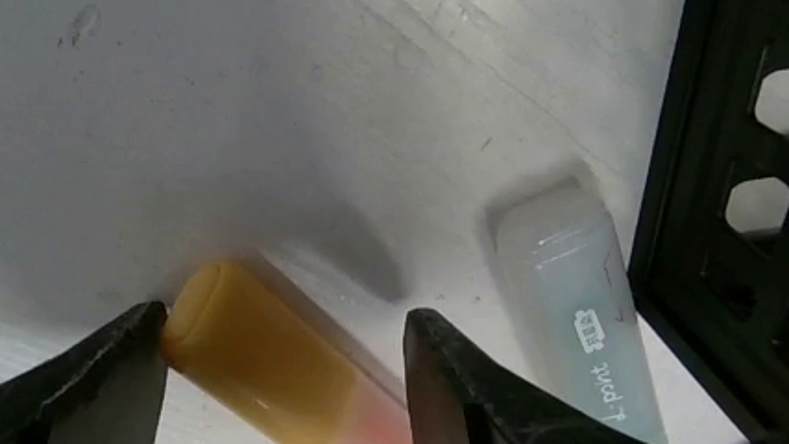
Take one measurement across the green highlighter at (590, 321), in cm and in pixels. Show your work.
Real size ~ 2.4 cm
Endpoints: (525, 337), (635, 310)
Apparent size = sqrt((635 - 525)**2 + (337 - 310)**2) = 113 px
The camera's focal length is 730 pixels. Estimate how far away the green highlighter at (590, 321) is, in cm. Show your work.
Distance = focal length * real size / apparent size = 730 * 2.4 / 113 = 15.5 cm
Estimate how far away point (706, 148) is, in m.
0.131
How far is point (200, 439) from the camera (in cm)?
17.1
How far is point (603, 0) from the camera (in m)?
0.128
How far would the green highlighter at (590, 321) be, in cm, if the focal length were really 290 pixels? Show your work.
Distance = focal length * real size / apparent size = 290 * 2.4 / 113 = 6.2 cm
